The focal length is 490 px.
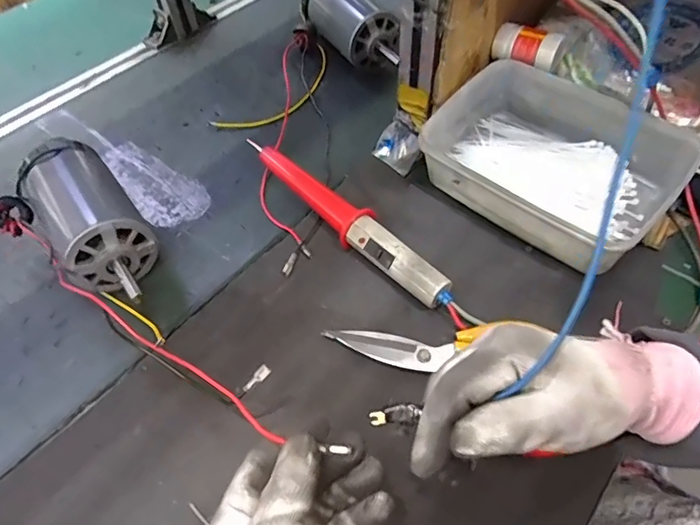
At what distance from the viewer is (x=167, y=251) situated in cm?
50.7

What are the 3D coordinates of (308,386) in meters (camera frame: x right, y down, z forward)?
(-0.034, 0.100, 0.399)

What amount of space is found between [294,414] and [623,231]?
33.8 cm

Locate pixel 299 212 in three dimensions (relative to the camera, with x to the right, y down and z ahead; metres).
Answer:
(-0.052, -0.052, 0.514)

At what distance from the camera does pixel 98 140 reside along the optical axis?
62.5 cm

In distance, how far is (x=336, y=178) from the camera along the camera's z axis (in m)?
0.54

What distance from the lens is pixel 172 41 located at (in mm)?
761

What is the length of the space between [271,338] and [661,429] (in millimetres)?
287

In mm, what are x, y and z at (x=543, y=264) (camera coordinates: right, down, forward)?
(184, 2, 467)

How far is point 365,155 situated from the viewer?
0.55 metres

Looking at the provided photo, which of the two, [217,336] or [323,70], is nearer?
[217,336]

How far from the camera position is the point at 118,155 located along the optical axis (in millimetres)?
609

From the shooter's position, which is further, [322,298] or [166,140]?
[166,140]

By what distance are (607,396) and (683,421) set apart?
0.184 feet

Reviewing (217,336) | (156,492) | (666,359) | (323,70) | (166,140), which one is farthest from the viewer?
(323,70)

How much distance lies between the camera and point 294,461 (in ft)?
0.83

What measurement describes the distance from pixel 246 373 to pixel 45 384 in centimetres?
17.7

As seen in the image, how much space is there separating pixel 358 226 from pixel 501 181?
6.56 inches

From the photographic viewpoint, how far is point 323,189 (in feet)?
1.62

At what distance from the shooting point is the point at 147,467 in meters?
0.37

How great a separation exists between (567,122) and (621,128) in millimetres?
57

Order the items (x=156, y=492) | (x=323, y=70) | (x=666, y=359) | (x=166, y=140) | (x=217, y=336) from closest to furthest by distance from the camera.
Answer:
(x=666, y=359), (x=156, y=492), (x=217, y=336), (x=166, y=140), (x=323, y=70)

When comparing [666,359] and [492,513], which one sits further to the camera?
[492,513]
